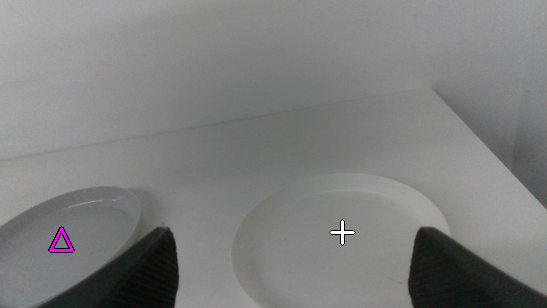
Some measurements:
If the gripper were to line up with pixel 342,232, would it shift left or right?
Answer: right
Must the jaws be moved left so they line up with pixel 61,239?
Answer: Yes.
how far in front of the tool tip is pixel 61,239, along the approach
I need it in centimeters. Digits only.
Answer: 27.2
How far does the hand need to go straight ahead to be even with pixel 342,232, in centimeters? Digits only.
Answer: 21.3
